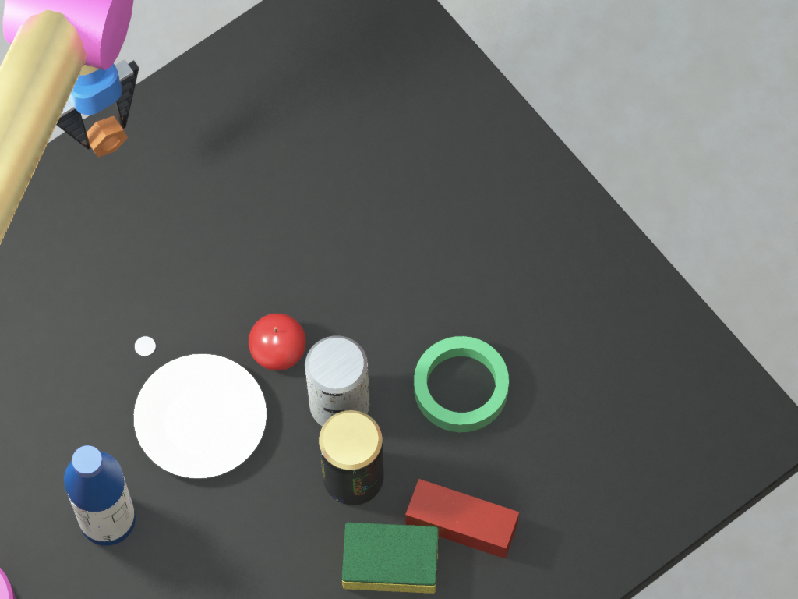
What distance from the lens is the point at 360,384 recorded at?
9.119 feet

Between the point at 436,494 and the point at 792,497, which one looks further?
the point at 792,497

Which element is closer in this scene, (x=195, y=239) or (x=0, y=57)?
(x=195, y=239)

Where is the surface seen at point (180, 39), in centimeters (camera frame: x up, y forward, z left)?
(39.5, 400.5, 33.2)

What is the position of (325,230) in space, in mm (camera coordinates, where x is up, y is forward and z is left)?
(78, 2975, 83)

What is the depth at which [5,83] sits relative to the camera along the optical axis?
2.485 metres

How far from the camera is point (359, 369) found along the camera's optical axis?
277.6 cm

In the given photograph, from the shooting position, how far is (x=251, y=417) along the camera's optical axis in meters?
2.873

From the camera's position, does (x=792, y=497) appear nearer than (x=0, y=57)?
Yes

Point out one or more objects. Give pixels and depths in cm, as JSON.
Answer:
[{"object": "can", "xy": [351, 457], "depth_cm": 273.7}, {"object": "sponge", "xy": [390, 558], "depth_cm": 278.6}]

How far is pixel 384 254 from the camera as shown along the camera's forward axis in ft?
9.720

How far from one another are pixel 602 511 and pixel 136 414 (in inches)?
20.32

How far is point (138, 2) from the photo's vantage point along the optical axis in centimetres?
403.1

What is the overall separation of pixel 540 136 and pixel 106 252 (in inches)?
20.16

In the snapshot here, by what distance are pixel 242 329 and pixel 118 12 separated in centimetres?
49.5

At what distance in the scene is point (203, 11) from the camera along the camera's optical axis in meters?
4.024

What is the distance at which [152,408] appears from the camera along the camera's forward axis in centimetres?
287.9

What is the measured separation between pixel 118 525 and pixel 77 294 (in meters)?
0.300
